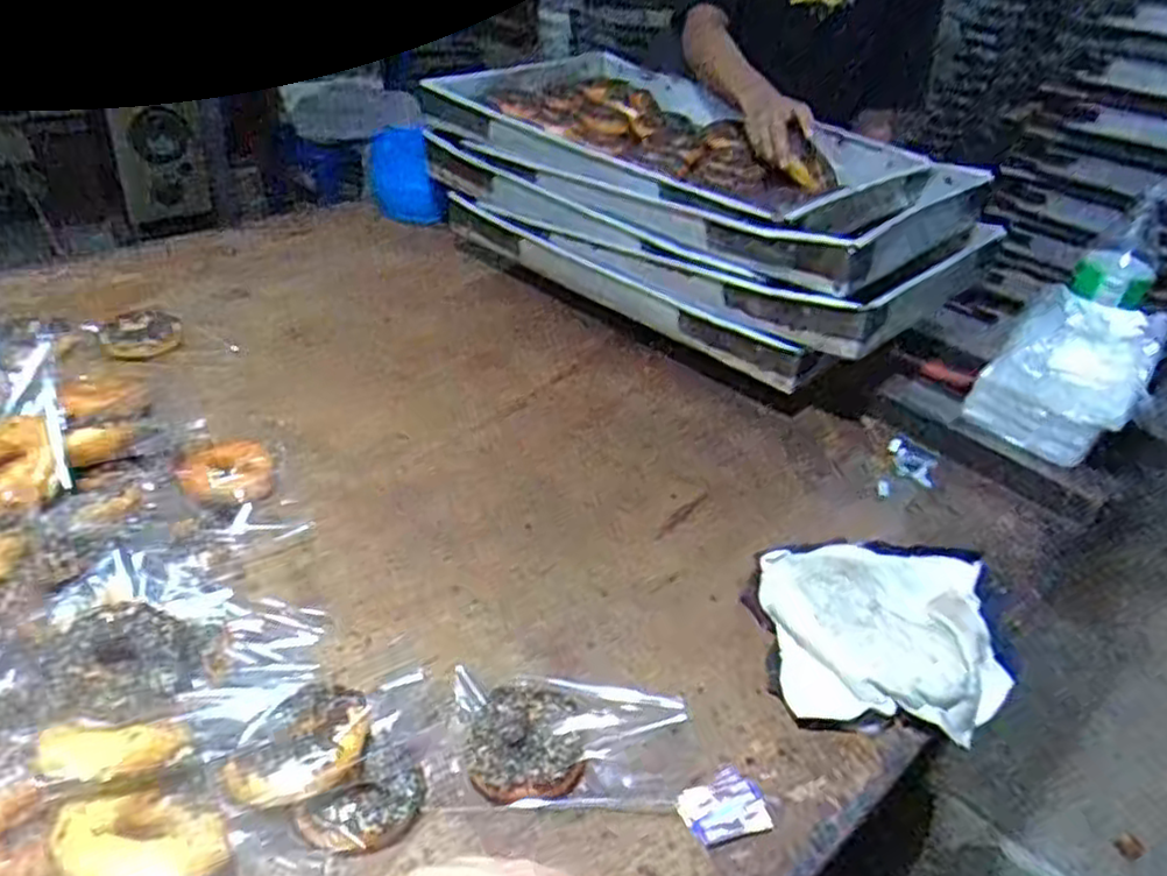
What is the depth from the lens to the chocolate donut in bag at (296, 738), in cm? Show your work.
Edges: (228, 795), (369, 704)
Real size across the line of sight ≈ 11.3 cm
Size in the image = sqrt((369 - 228)^2 + (795 - 704)^2) = 168 px
Focal length ≈ 820 px
Distance = focal length * real size / size in the image = 820 * 11.3 / 168 = 55.2 cm
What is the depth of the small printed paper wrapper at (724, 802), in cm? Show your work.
Edges: (685, 826), (760, 789)
Real size across the line of sight ≈ 6.0 cm
Size in the image = sqrt((760 - 685)^2 + (826 - 789)^2) = 84 px
Distance = focal length * real size / size in the image = 820 * 6.0 / 84 = 58.6 cm
